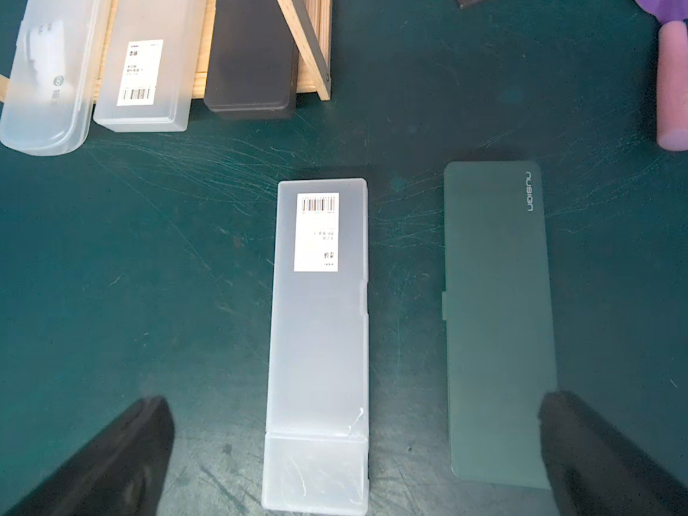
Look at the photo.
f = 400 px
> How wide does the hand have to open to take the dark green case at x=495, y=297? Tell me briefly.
The dark green case at x=495, y=297: about 2.8 in.
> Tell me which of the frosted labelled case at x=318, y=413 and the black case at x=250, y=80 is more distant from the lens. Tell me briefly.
The black case sits farther back.
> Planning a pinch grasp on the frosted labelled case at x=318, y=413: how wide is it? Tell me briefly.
That'd be about 2.8 in.
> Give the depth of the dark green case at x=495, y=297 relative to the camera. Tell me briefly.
Approximately 10.9 in.
